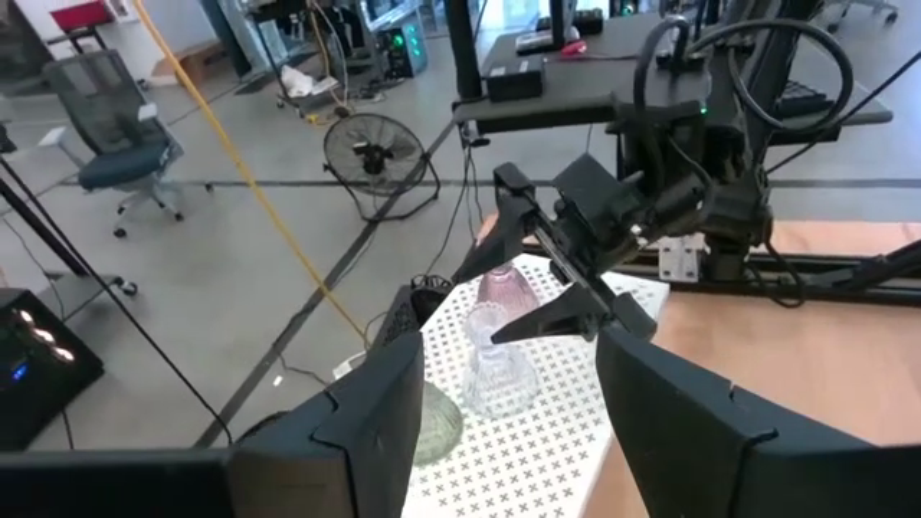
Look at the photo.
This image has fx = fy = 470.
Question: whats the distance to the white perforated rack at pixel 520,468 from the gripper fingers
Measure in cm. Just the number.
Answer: 28.8

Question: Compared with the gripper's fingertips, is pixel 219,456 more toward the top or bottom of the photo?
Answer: bottom

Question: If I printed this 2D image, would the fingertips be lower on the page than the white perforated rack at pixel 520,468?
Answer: no

